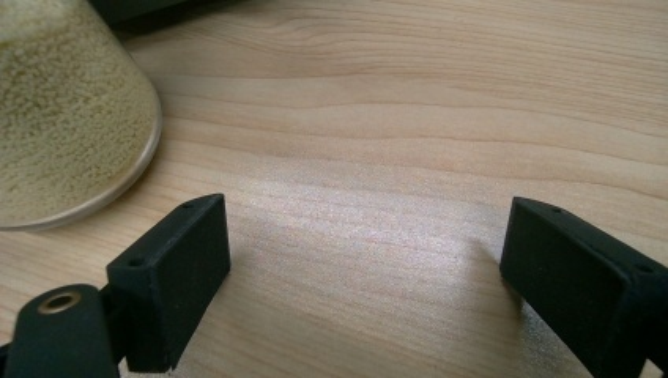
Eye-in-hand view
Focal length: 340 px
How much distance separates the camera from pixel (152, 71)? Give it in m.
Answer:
0.197 m.
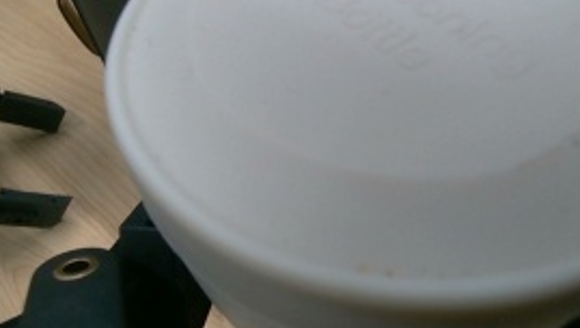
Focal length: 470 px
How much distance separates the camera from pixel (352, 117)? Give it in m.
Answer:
0.052 m.
